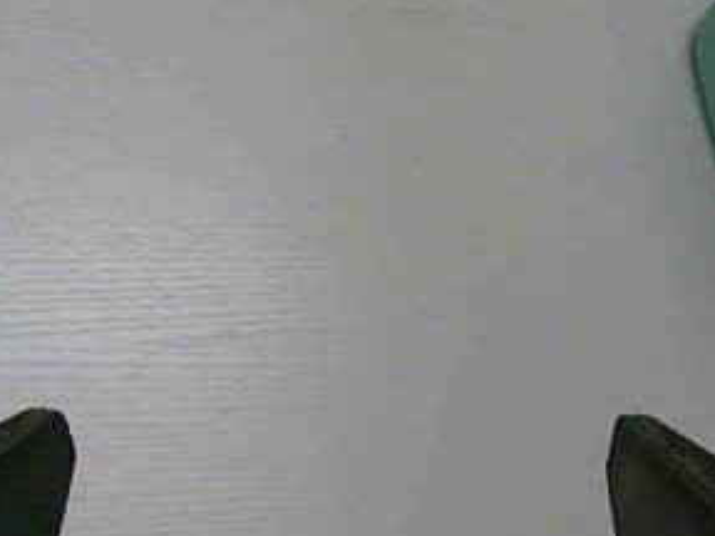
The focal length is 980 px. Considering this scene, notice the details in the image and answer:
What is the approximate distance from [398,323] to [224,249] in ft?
0.299

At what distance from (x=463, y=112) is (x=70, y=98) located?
0.663 feet

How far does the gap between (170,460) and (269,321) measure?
7.9cm

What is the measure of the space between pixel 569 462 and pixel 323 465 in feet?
0.426

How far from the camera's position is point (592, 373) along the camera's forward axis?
50.4cm

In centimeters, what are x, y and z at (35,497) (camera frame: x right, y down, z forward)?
(-4.5, 3.3, 13.6)

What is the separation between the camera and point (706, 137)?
0.582 m

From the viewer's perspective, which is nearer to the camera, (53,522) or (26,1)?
(53,522)

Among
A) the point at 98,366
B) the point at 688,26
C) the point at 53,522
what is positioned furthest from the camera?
the point at 688,26

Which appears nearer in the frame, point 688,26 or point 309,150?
point 309,150

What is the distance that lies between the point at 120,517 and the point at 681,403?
298 millimetres

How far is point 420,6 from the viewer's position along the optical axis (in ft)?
1.766

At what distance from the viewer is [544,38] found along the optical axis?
0.563 meters

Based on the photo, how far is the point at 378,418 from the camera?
0.455m

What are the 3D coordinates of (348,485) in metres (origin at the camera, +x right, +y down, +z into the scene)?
(-0.004, 0.099, 0.439)

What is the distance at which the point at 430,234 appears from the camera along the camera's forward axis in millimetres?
496

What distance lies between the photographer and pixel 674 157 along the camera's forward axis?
0.569m

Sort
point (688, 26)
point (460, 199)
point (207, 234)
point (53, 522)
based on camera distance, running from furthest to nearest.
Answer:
point (688, 26), point (460, 199), point (207, 234), point (53, 522)

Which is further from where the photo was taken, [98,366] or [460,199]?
[460,199]

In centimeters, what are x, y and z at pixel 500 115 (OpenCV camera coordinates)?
(7.8, -8.2, 53.4)

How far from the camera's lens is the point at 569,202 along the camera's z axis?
0.533 m

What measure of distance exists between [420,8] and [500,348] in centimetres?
19.1

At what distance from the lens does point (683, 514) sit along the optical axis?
0.112 m
